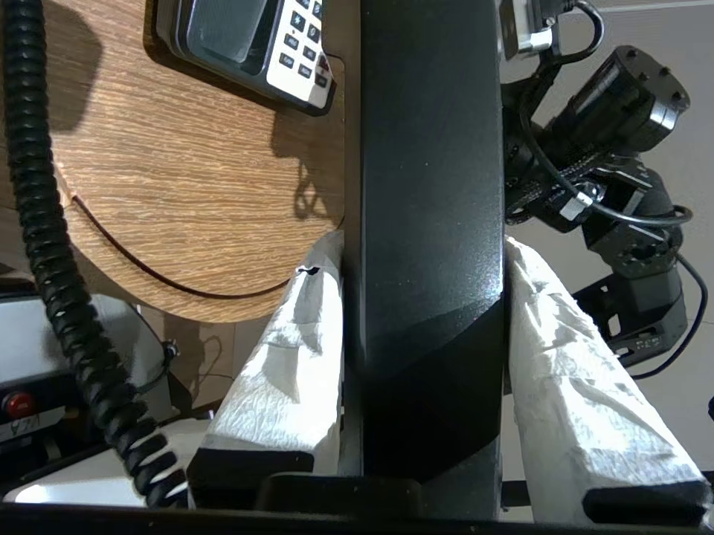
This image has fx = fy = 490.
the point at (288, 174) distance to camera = 17.0 inches.
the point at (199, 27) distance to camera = 10.9 inches.
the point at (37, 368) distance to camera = 25.2 inches.
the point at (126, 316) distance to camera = 29.1 inches.
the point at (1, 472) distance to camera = 25.5 inches.
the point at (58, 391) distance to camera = 26.6 inches.
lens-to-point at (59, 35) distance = 9.9 inches.
